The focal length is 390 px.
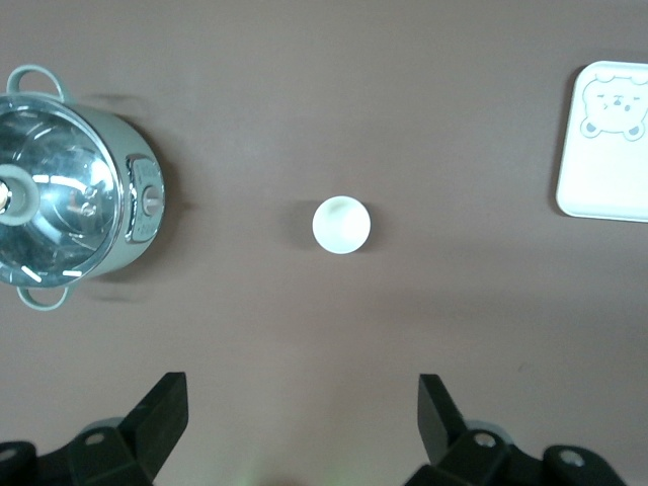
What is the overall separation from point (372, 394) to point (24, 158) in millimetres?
615

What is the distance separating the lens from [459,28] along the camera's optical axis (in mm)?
559

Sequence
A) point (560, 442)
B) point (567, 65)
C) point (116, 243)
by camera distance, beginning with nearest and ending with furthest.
1. point (116, 243)
2. point (567, 65)
3. point (560, 442)

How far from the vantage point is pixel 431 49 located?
0.56 m

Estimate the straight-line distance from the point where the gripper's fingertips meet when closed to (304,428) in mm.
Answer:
554

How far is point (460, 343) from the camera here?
627mm

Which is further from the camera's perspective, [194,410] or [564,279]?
[194,410]

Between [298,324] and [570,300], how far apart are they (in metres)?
0.43

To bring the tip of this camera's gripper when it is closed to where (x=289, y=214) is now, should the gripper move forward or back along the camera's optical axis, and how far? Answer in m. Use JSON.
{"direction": "forward", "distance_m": 0.445}

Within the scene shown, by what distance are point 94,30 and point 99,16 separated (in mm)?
22

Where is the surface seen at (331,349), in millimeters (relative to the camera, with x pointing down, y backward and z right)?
(166, -638, 7)

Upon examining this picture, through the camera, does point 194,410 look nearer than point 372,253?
No

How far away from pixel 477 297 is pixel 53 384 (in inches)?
28.62

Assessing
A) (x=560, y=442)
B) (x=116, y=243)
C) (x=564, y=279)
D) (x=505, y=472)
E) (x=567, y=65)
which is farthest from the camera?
(x=560, y=442)

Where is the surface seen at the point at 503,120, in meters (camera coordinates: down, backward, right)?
(-0.186, -0.574, 0.260)

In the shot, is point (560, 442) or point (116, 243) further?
point (560, 442)

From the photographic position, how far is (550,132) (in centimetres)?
57.4

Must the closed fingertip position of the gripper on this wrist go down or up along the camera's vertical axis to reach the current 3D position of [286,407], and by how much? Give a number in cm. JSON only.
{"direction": "down", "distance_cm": 20.6}

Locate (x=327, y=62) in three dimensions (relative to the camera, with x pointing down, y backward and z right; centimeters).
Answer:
(-27.2, -57.4, 0.0)

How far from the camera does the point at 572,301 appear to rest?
60.9 centimetres

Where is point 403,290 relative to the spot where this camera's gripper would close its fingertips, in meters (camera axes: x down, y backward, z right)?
(0.005, -0.454, 0.130)

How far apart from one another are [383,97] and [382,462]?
1.944 ft

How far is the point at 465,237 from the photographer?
60.2 cm

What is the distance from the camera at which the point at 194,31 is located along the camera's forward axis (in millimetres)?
576

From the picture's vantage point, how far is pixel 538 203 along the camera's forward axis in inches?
23.20

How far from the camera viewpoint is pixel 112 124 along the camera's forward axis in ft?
1.71

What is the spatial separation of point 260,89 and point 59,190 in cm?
32.0
